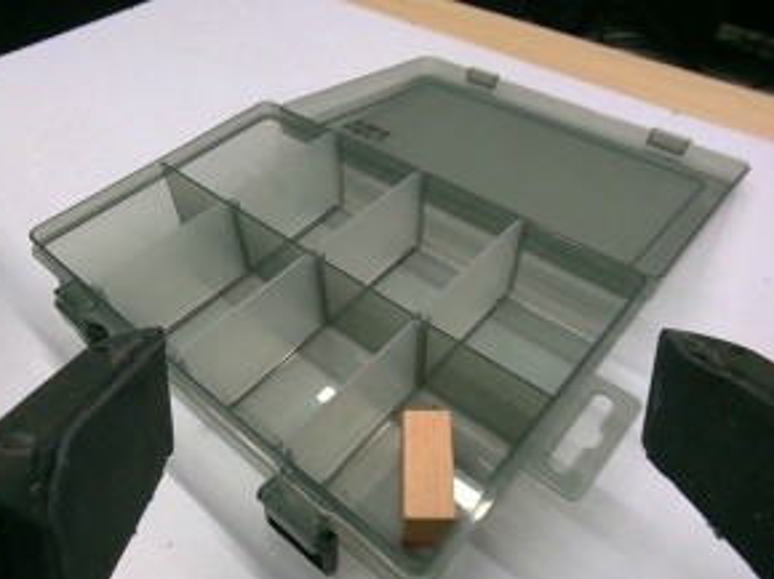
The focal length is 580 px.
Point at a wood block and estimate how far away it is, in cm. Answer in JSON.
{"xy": [428, 476], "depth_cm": 16.9}
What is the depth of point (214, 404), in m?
0.171
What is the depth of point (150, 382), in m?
0.083
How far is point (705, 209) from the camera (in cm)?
27.2
